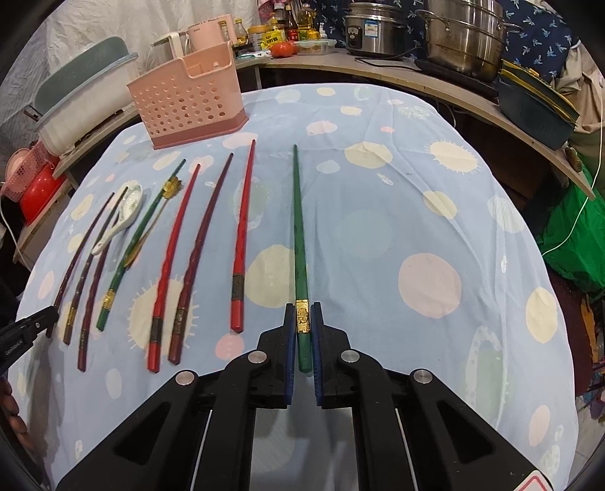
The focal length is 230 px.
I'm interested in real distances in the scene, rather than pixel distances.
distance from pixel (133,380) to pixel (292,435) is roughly 11.8 cm
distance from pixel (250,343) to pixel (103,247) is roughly 18.0 cm
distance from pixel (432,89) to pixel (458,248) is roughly 47.9 cm
